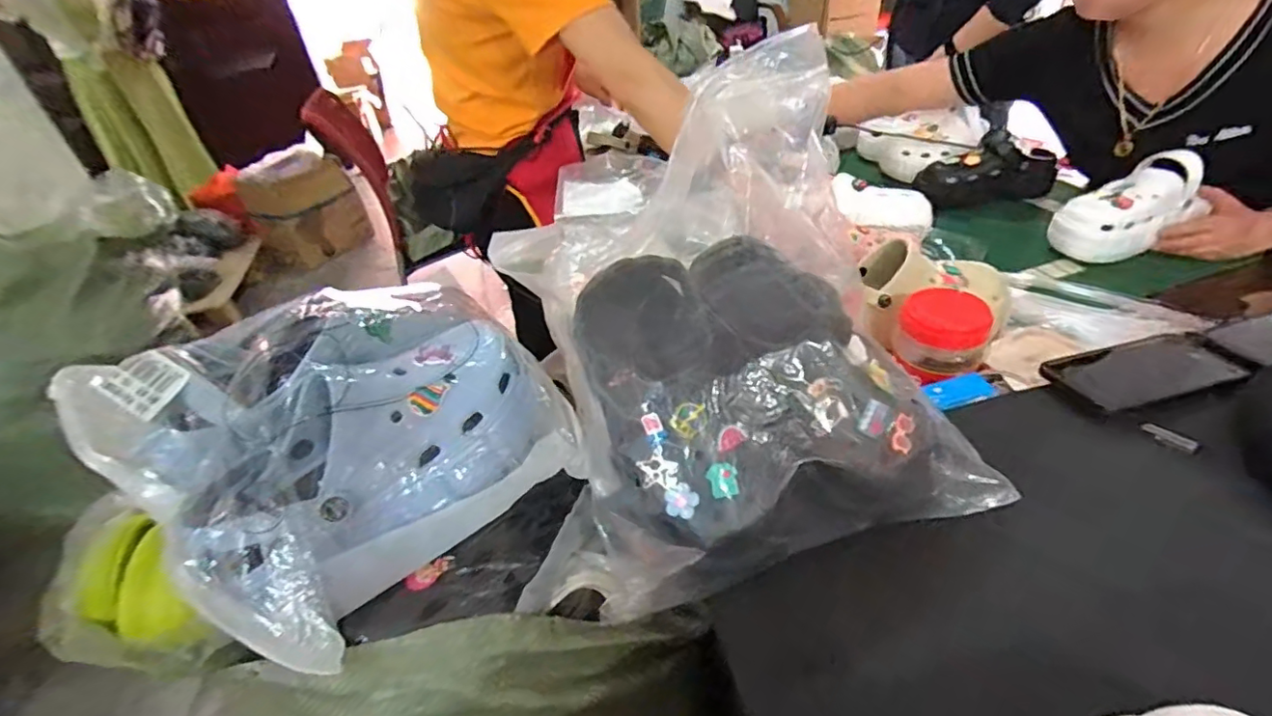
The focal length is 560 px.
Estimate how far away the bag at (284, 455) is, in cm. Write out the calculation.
Opposite edges: (176, 589), (497, 321)
True size: about 31.5 cm
Size in pixels = sqrt((497 - 176)^2 + (589 - 321)^2) = 418 px
Depth = focal length * true size / size in pixels = 560 * 31.5 / 418 = 42.2 cm
